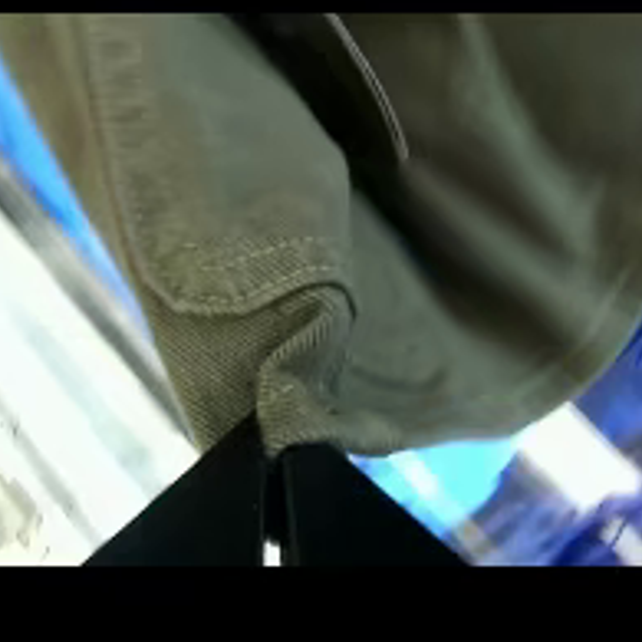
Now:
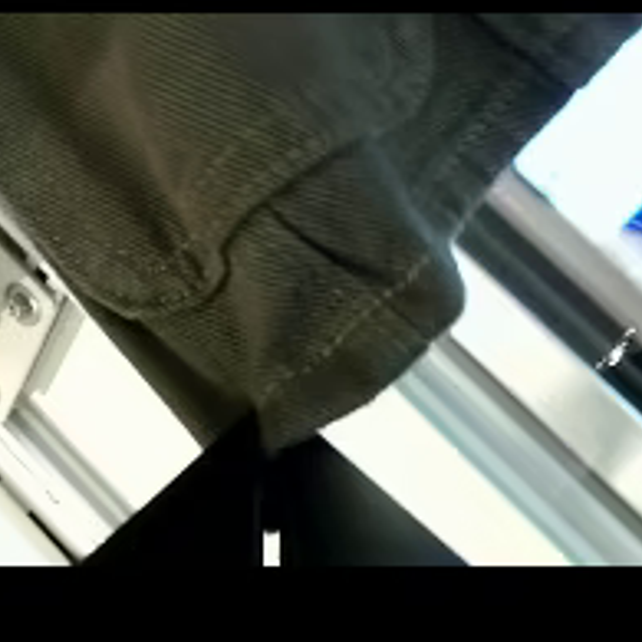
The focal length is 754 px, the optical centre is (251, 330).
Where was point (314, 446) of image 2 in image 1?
on the gripper
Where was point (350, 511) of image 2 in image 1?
on the gripper
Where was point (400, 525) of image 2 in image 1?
on the gripper
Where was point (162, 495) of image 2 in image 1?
on the gripper
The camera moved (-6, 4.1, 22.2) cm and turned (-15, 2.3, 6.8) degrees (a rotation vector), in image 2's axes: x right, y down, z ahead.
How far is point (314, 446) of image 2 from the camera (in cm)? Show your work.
Same point in image 1: it moves with the camera, so can't triangulate
Estimated depth ≈ 13.8 cm
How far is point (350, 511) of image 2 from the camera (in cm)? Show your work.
Same point in image 1: it moves with the camera, so can't triangulate
Estimated depth ≈ 11.3 cm
